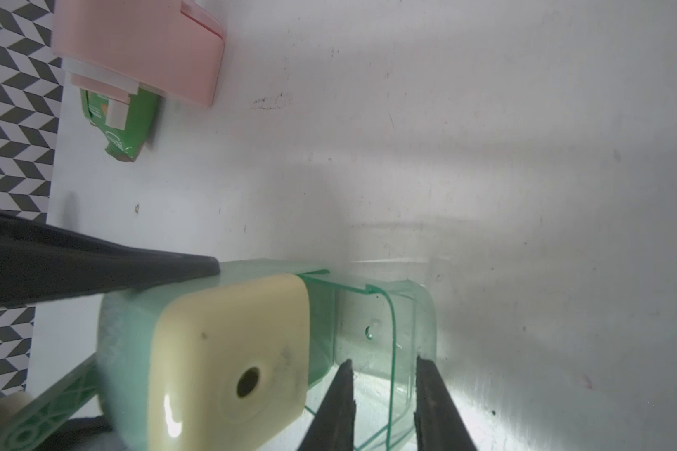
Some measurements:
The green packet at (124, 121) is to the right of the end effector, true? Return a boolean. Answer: False
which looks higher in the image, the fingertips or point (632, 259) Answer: Point (632, 259)
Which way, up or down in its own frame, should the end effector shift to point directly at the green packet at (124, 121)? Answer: Up
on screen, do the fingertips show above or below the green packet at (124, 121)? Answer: Below
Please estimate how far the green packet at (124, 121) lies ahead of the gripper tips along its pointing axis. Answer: Around 6.3 in
